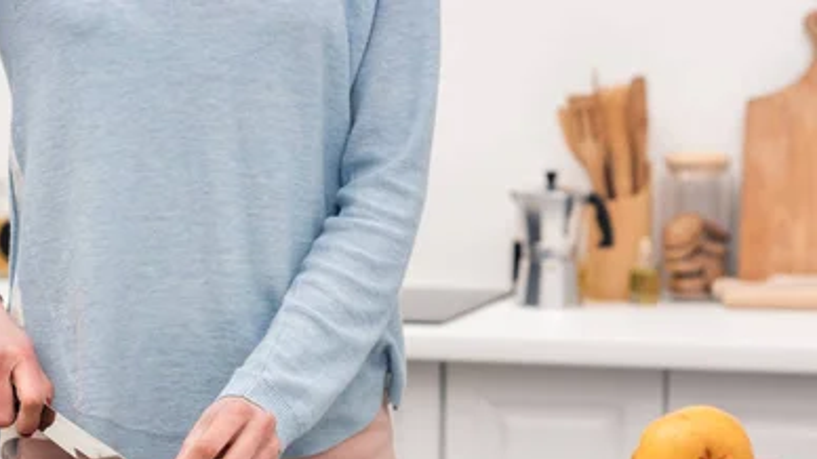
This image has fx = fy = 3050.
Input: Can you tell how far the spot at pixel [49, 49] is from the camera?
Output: The spot at pixel [49, 49] has a depth from the camera of 246.5 cm.
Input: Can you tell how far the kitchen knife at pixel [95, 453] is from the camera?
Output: The kitchen knife at pixel [95, 453] has a depth from the camera of 244.8 cm.
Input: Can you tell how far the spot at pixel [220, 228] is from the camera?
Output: The spot at pixel [220, 228] has a depth from the camera of 248.0 cm.
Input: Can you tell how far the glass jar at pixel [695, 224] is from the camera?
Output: The glass jar at pixel [695, 224] has a depth from the camera of 381.7 cm.
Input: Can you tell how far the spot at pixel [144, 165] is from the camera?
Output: The spot at pixel [144, 165] has a depth from the camera of 247.9 cm.
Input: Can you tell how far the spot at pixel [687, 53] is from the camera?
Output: The spot at pixel [687, 53] has a depth from the camera of 385.3 cm.
